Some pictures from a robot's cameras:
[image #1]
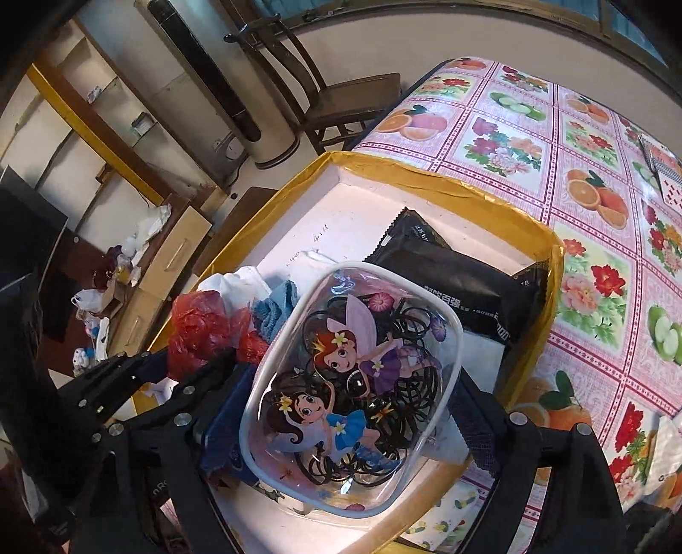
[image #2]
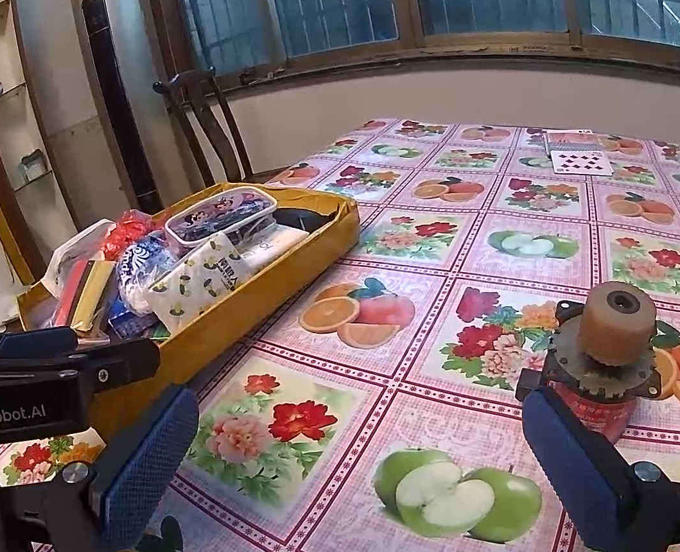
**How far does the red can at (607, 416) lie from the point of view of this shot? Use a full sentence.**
The red can at (607, 416) sits 5.7 inches from the camera.

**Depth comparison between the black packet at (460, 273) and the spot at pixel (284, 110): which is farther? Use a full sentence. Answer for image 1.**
As for the black packet at (460, 273) and the spot at pixel (284, 110), the farther away is the spot at pixel (284, 110).

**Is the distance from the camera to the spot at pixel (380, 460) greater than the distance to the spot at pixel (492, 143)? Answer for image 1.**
no

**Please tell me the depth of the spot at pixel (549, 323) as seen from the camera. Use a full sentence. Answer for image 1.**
The distance from the camera to the spot at pixel (549, 323) is 4.4 inches.

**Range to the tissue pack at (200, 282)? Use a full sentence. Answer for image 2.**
The tissue pack at (200, 282) has a depth from the camera of 10.3 inches.

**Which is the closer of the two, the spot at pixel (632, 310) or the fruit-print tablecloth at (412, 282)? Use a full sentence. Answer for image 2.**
When the spot at pixel (632, 310) and the fruit-print tablecloth at (412, 282) are compared by distance to the camera, the closer is the spot at pixel (632, 310).

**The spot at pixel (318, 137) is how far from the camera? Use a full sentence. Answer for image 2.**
The distance from the camera to the spot at pixel (318, 137) is 64.9 inches.

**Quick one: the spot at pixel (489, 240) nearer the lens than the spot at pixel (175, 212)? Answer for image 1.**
yes

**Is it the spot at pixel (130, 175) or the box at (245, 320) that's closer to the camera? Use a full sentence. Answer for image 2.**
Looking at the spot at pixel (130, 175) and the box at (245, 320), the camera sits closer to the box at (245, 320).

